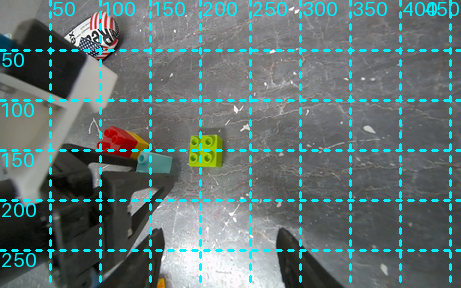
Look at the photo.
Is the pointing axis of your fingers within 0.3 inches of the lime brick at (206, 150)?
nope
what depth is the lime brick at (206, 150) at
Estimated at 6.6 inches.
